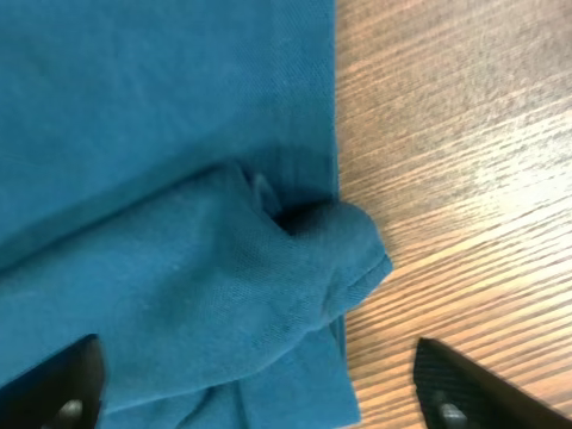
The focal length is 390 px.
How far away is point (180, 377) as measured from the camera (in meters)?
0.15

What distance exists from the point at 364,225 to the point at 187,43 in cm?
9.4

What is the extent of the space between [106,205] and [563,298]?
0.22m

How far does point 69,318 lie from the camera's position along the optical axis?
0.504ft

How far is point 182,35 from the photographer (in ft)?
0.44

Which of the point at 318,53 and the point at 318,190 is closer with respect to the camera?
the point at 318,53

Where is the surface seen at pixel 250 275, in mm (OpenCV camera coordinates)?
(-12, 21, 134)

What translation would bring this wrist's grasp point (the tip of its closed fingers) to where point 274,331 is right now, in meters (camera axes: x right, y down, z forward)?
(0.001, 0.010, 0.051)

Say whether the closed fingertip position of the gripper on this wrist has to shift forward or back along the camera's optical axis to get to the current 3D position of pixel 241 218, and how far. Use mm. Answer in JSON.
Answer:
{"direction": "forward", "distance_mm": 37}

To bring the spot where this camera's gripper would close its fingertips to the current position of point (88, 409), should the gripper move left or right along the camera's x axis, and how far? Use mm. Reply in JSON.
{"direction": "left", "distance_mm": 39}

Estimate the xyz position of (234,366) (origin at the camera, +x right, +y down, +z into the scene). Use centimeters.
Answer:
(-2.0, 6.0, 15.1)

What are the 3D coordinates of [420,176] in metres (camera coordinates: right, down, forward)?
(0.056, -0.016, 0.165)

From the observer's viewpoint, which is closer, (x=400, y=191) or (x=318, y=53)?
(x=318, y=53)

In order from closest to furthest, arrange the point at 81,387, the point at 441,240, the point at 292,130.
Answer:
1. the point at 81,387
2. the point at 292,130
3. the point at 441,240

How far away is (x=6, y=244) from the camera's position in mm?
161

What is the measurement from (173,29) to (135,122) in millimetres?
37

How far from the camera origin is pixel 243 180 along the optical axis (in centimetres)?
14.6

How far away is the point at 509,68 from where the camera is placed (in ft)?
0.49

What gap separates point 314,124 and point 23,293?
0.442ft

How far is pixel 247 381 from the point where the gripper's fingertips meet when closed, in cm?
7.7

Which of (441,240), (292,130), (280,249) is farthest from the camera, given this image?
(441,240)

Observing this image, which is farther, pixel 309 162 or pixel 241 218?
pixel 309 162

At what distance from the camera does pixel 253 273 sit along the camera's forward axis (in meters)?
0.13

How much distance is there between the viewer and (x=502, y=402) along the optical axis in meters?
0.06

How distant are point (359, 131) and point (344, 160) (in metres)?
0.01

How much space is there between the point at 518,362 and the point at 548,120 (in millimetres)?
131

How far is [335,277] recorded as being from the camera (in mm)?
146
